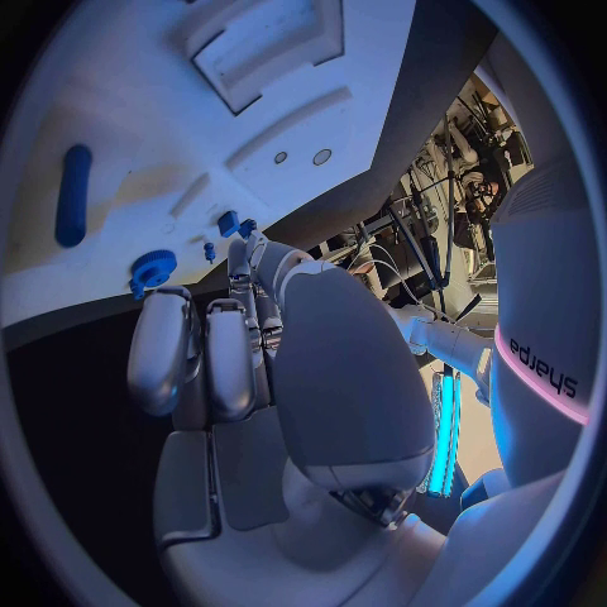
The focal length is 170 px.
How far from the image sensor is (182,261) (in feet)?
0.71

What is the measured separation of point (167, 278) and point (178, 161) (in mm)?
147

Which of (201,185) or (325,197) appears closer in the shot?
(201,185)

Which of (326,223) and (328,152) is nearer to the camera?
(328,152)

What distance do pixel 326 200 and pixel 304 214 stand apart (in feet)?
0.16

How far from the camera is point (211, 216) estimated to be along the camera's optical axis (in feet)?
0.54

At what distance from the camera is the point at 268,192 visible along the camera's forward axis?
0.18 meters

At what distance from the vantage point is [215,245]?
0.23 meters

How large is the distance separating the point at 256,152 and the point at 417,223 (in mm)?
879

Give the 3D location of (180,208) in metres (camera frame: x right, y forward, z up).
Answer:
(-0.112, 0.127, 0.072)

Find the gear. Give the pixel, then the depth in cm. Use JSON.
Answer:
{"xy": [152, 268], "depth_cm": 16.0}

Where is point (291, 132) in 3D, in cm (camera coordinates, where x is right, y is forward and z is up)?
(-0.6, 11.0, 11.0)

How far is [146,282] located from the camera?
16.3 centimetres

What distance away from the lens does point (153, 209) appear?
10.7cm

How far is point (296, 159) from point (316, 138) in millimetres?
28

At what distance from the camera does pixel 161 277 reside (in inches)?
6.91

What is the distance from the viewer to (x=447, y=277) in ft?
1.83

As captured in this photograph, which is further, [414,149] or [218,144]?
[414,149]

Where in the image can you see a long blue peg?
[71,192]
